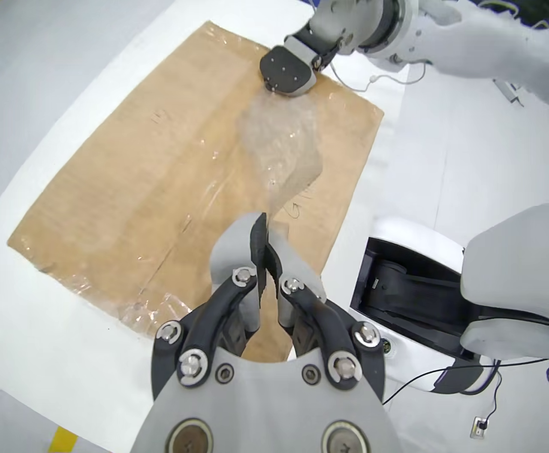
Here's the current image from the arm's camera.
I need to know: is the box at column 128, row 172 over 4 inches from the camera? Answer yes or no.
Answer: Yes
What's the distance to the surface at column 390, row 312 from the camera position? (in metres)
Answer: 0.771 metres.
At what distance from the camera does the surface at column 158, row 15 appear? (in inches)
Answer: I'd estimate 18.0 inches.
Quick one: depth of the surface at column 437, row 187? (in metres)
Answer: Its depth is about 1.340 metres.
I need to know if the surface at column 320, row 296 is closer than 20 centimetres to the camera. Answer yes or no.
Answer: Yes
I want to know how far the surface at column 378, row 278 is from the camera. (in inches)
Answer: Its depth is about 32.6 inches.
